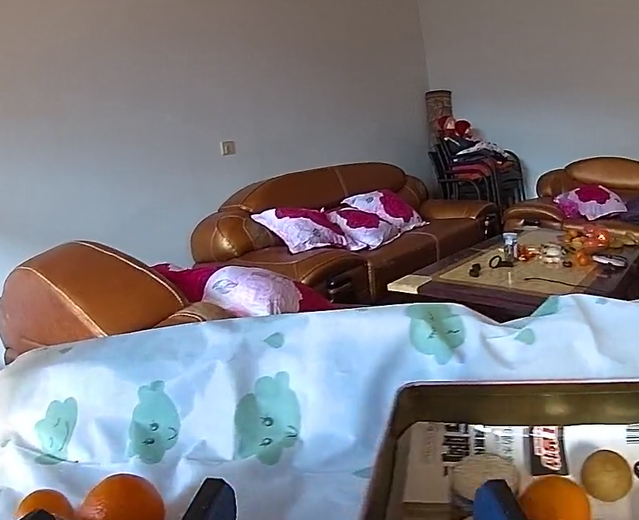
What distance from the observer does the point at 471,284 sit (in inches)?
63.76

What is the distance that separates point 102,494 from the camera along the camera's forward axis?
0.198 meters

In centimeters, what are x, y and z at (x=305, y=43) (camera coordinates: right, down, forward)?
(-12.7, -169.2, 334.8)

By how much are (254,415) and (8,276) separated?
1.477 metres

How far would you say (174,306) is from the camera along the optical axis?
119.9cm

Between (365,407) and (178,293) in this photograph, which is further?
(178,293)

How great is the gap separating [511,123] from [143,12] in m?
3.283

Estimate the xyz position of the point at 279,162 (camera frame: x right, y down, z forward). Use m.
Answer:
(-0.282, -0.690, 3.220)

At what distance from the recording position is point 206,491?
10.2 centimetres

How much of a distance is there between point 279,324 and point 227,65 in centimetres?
294.2

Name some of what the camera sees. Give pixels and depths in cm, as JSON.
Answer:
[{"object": "yellow fruit", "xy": [605, 473], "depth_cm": 18.1}]

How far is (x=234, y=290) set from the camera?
1.384 metres

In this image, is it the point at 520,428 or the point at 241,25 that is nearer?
the point at 520,428

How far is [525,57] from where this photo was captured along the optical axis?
3.841 metres

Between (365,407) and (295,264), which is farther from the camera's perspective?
(295,264)

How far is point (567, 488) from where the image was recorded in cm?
16.5

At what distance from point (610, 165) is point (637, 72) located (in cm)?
99.1

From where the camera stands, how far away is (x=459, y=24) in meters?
4.173
